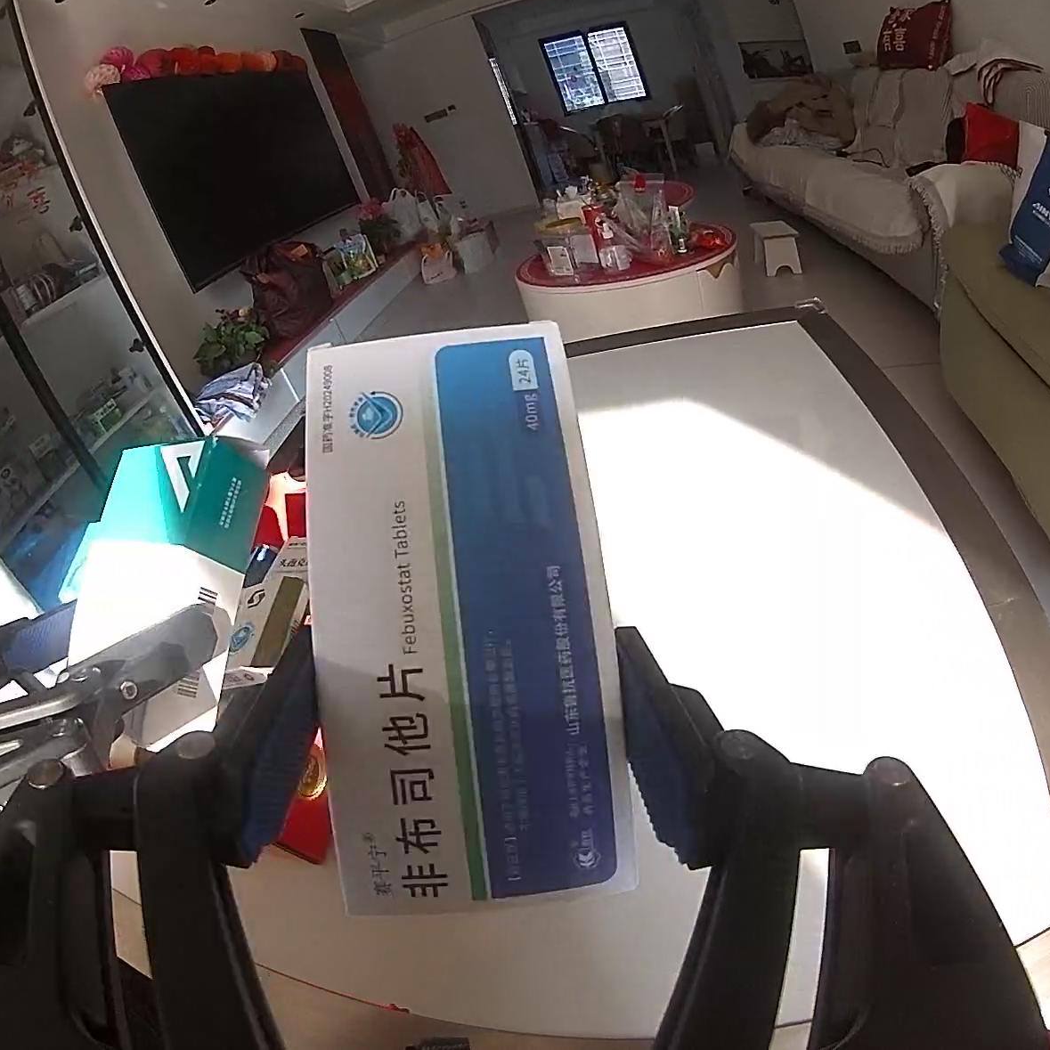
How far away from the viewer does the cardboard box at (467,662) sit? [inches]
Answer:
The z-distance from the camera to the cardboard box at (467,662) is 4.0 inches.
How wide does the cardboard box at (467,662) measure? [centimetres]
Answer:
The true width of the cardboard box at (467,662) is 5.9 centimetres.
